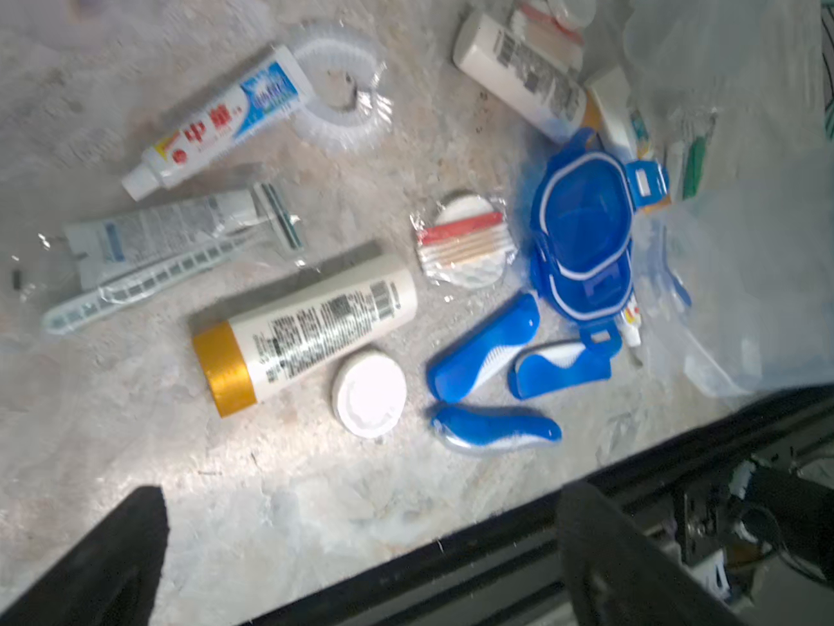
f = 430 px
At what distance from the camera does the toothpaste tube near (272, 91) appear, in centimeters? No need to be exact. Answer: 23 cm
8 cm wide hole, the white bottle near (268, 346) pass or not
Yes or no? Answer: yes
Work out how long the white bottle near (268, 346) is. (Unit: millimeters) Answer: 121 mm
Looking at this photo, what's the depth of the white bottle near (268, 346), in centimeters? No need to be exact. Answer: 22 cm
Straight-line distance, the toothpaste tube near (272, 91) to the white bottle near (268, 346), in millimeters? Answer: 124 mm
